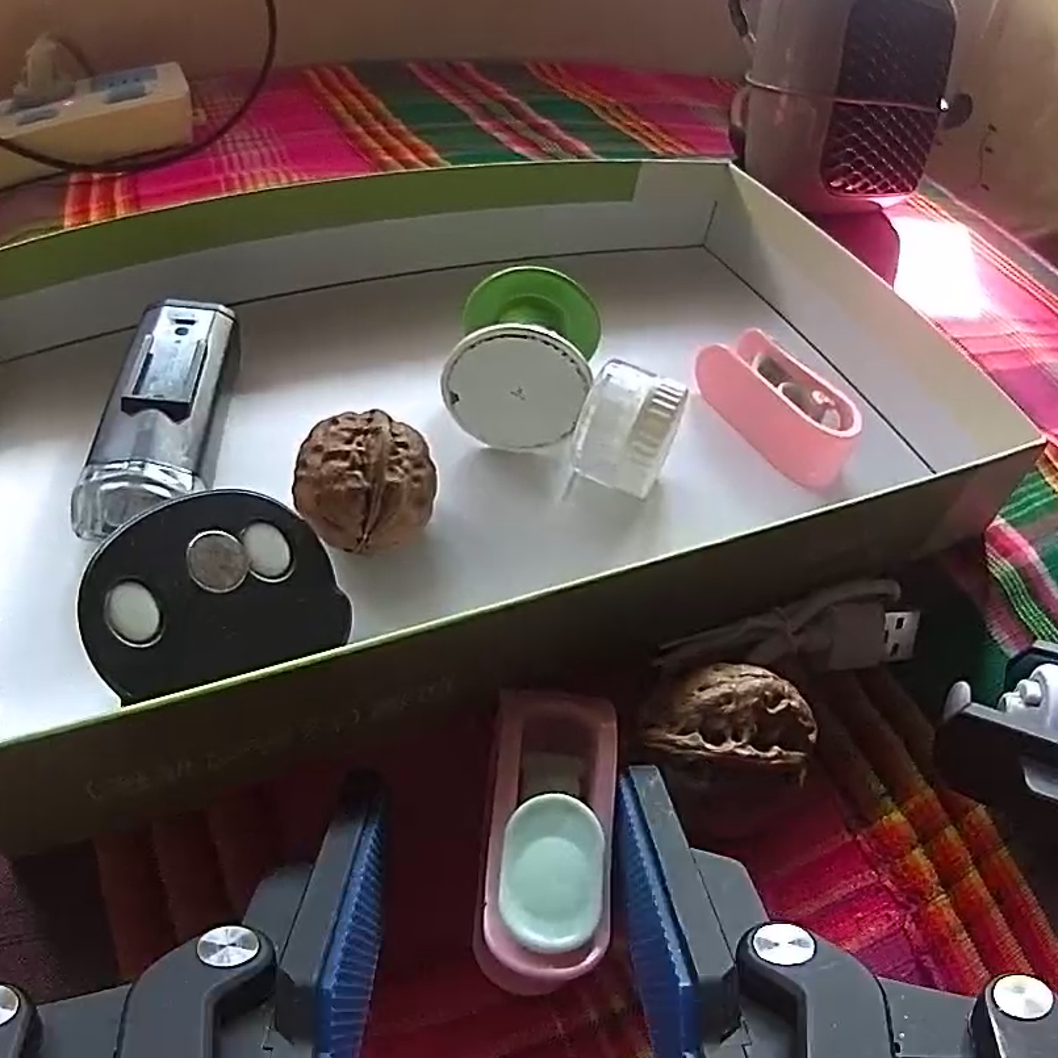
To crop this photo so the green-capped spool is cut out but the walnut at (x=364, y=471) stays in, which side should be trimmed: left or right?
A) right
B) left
A)
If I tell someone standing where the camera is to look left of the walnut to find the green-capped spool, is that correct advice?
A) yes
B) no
B)
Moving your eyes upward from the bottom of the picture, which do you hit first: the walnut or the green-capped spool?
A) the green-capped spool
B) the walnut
B)
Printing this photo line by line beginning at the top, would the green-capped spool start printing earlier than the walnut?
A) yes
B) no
A)
